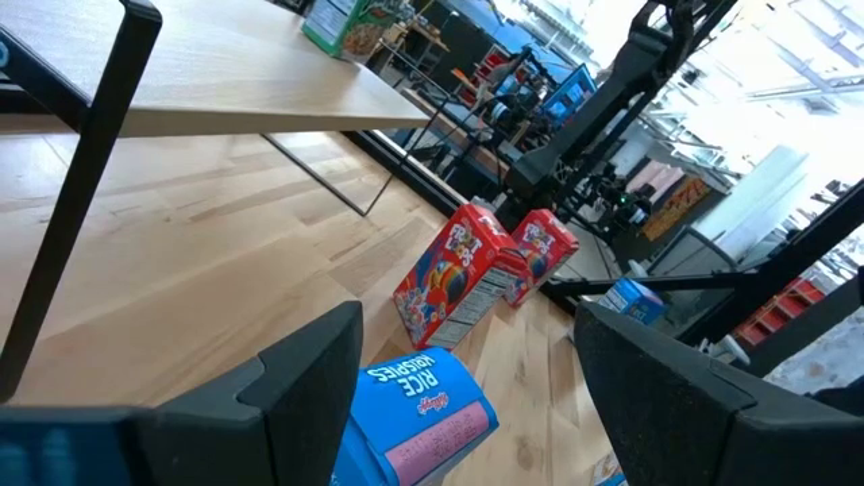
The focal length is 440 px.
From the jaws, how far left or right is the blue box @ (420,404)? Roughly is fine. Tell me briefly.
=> For the blue box @ (420,404): 15 millimeters to the left.
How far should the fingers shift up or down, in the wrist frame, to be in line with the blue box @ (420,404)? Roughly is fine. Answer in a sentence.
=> That's 43 millimeters down, gripper frame.
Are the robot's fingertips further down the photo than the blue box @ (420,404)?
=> No.
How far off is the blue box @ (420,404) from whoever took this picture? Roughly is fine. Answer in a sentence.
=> It's roughly 145 millimeters from the lens.
